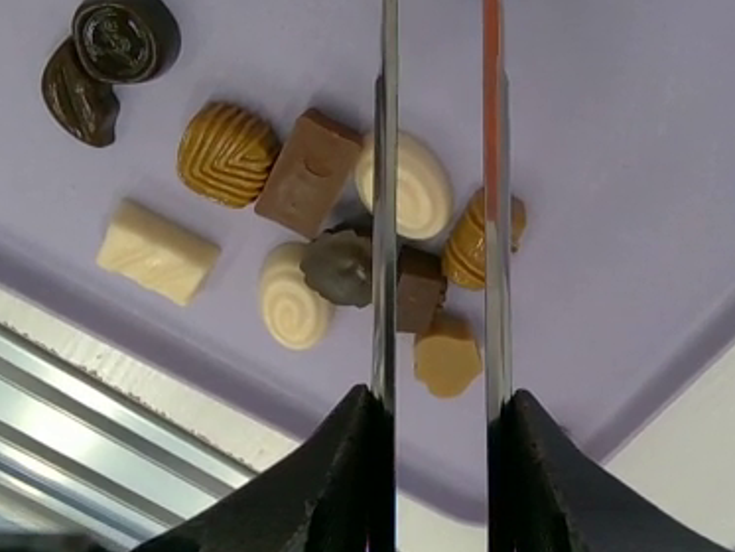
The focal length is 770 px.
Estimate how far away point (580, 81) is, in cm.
23.6
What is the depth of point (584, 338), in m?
0.283
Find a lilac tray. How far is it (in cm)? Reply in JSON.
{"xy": [710, 135], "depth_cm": 24.4}
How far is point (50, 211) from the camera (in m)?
0.258
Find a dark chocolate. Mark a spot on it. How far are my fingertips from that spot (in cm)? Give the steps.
Where the fingertips would meet: at (441, 400), depth ≈ 14.9 cm
Dark chocolate: at (83, 101), depth ≈ 22.8 cm
Ahead = object depth − fingertip depth = 22.8 − 14.9 = 7.9 cm
Right of the fingertips ≈ -10.8 cm
Down from the fingertips ≈ -7.9 cm
Distance = √(ahead² + right² + down²) = √(7.9² + (-10.8)² + (-7.9)²) = 15.5 cm
